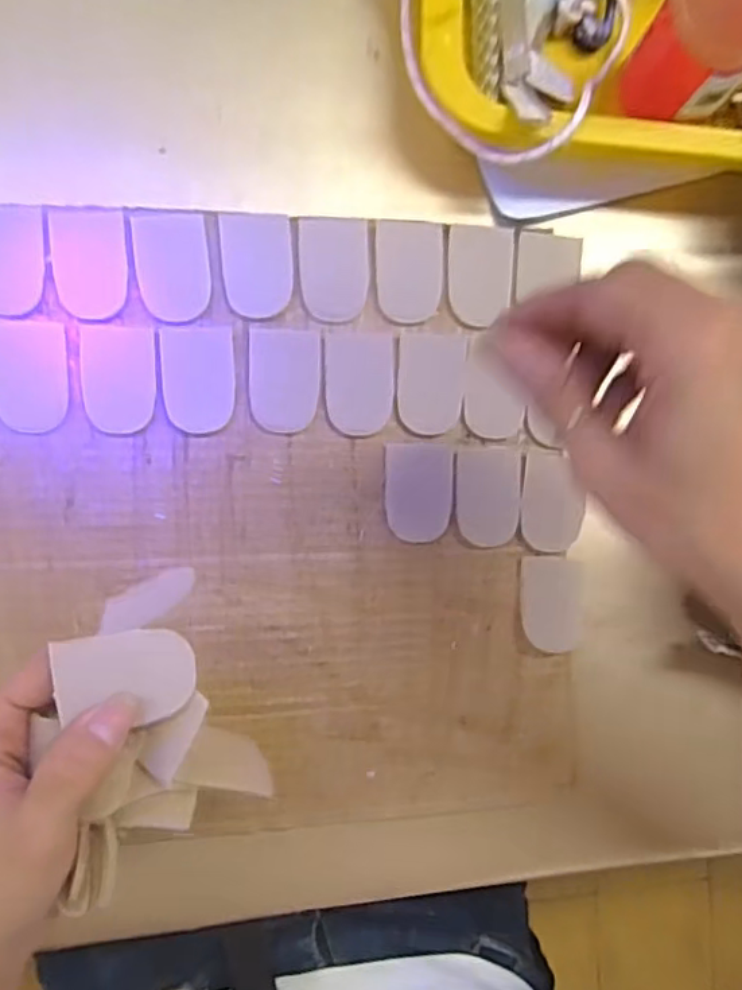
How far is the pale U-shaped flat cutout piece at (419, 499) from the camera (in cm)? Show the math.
Opposite edges: (420, 442), (420, 544)
Actual size ≈ 4.9 cm
Size in pixels = 544 - 442 = 102 px
Focal length ≈ 750 px
Distance from the camera = focal length · actual size / size in pixels = 750 · 4.9 / 102 = 36.0 cm
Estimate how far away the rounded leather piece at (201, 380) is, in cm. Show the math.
Opposite edges: (197, 325), (197, 436)
Actual size ≈ 5.1 cm
Size in pixels = 436 - 325 = 111 px
Distance from the camera = focal length · actual size / size in pixels = 750 · 5.1 / 111 = 34.5 cm
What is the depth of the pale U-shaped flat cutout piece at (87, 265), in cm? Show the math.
Opposite edges: (87, 209), (87, 321)
Actual size ≈ 5.0 cm
Size in pixels = 321 - 209 = 112 px
Distance from the camera = focal length · actual size / size in pixels = 750 · 5.0 / 112 = 33.5 cm
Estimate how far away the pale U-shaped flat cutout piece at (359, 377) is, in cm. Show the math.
Opposite edges: (358, 331), (358, 437)
Actual size ≈ 5.0 cm
Size in pixels = 437 - 331 = 106 px
Distance from the camera = focal length · actual size / size in pixels = 750 · 5.0 / 106 = 35.4 cm
